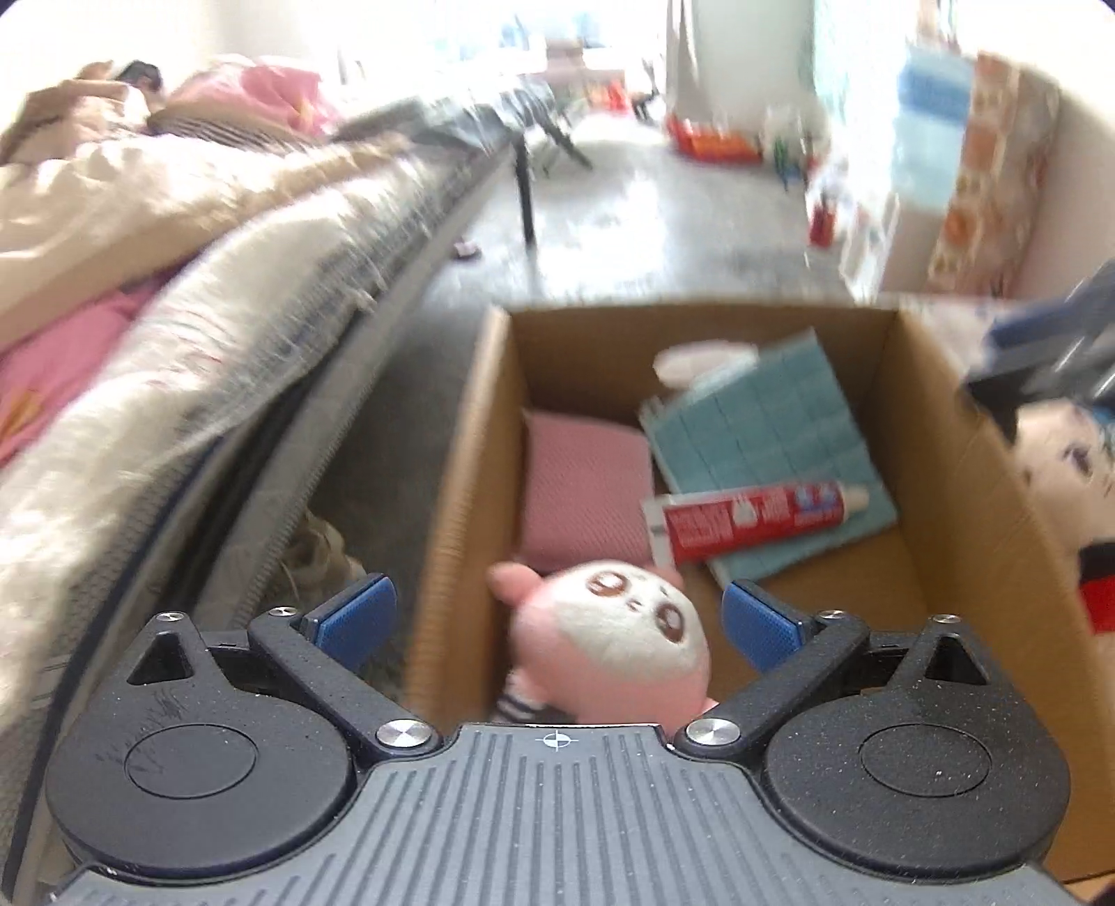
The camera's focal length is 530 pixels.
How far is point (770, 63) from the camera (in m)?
1.776
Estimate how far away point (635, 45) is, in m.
2.679
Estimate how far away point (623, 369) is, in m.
0.343
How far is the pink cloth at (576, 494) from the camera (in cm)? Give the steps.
True size ≈ 7.2 cm
Edge pixels: (523, 491), (645, 499)
Size in the image = sqrt((645 - 523)^2 + (499 - 491)^2) = 122 px
Distance = focal length * true size / size in the image = 530 * 7.2 / 122 = 31.3 cm
